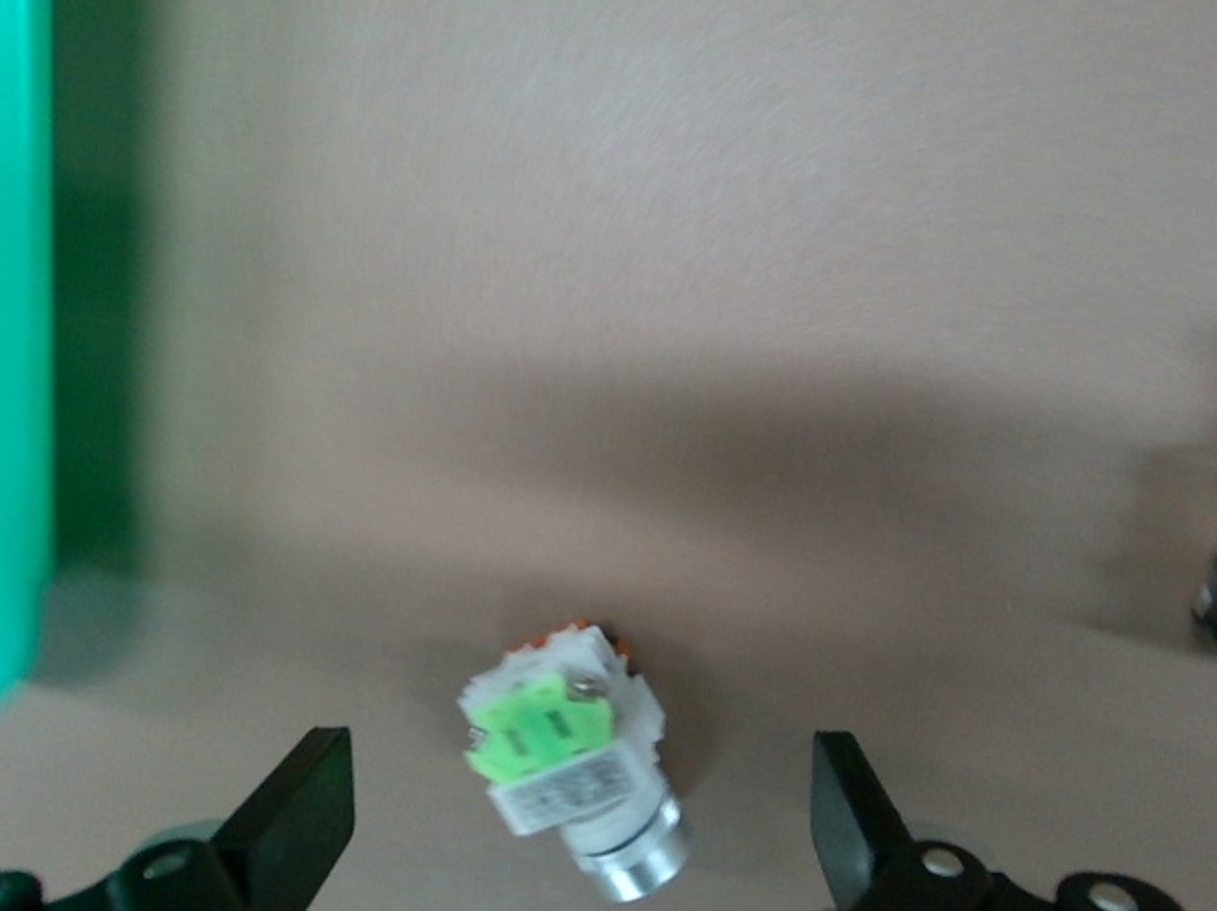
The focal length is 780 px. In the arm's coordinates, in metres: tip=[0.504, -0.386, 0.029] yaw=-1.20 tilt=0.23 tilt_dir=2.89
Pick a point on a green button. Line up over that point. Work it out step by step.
Green button: at (568, 751)
Spot straight below the gripper: (603, 686)
Error right in the picture ~ -0.009 m
Error up in the picture ~ -0.015 m
Picture right, in the arm's axes = (cos(yaw), sin(yaw)) = (cos(-1.20), sin(-1.20)) = (0.362, -0.932)
Picture up, in the arm's axes = (-sin(yaw), cos(yaw)) = (0.932, 0.362)
Move = error right * picture right + error up * picture up = -0.009 * (0.362, -0.932) + (-0.015) * (0.932, 0.362) = (-0.017, 0.003) m
Target = tip + move = (0.504, -0.386) + (-0.017, 0.003) = (0.487, -0.383) m
Length of the move = sqrt((-0.017)**2 + 0.003**2) = 0.017 m
Lined up to begin with (within 0.02 m)? 0.017 < 0.02, so yes
